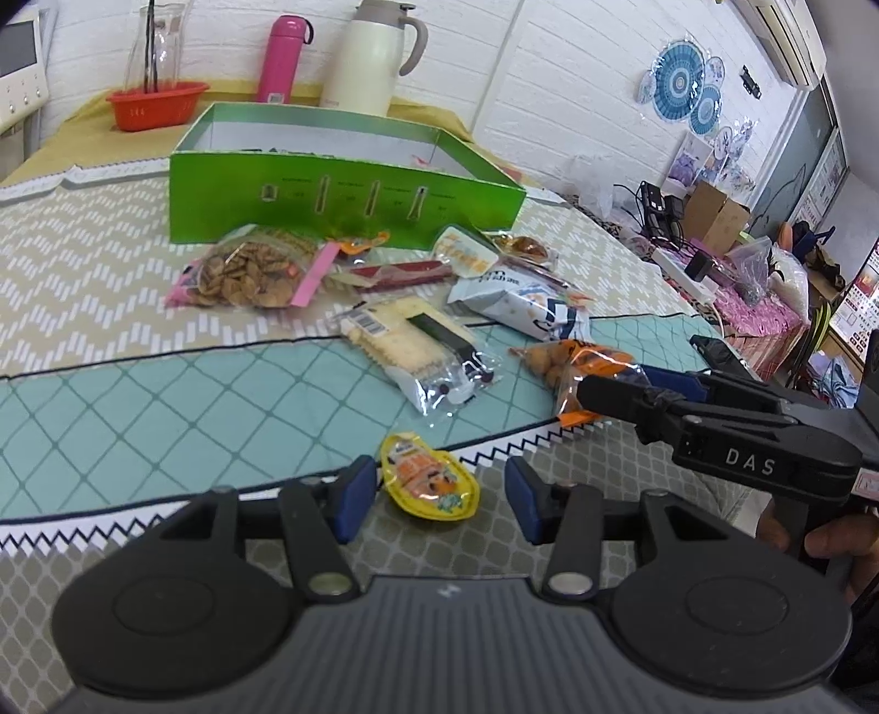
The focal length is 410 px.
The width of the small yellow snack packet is 1.8 inches.
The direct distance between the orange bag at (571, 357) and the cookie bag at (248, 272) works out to 7.4 inches.
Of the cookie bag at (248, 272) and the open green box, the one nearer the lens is the cookie bag.
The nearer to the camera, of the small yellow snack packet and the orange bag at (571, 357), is the small yellow snack packet.
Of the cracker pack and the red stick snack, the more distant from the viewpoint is the red stick snack.
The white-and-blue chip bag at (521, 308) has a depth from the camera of 10.3 inches.
